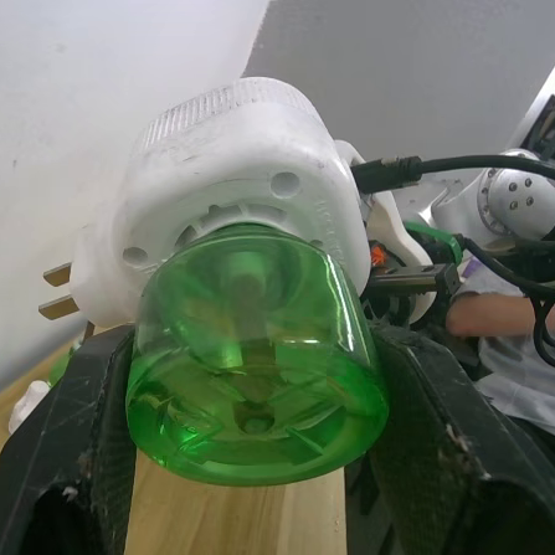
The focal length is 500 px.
From the lens, the bottle at column 250, row 373 is about 75 mm away.
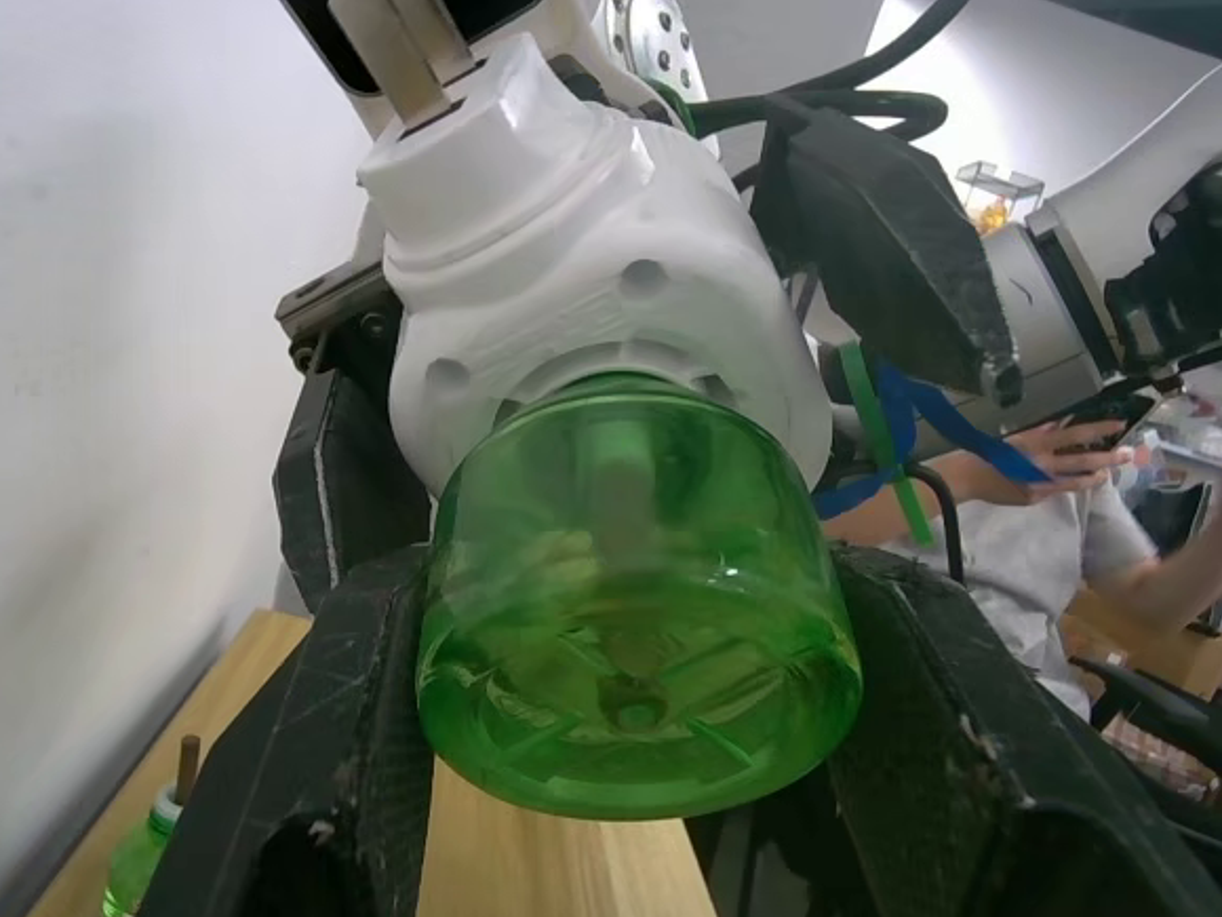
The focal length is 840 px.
From the lens, the table at column 565, row 899 is about 369 mm away.
